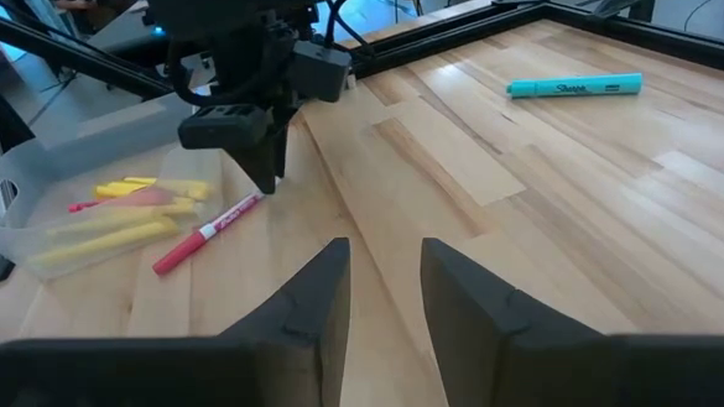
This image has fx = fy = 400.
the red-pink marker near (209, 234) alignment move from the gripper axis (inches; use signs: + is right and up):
(-5, -4)
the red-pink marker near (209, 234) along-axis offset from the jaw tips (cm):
22
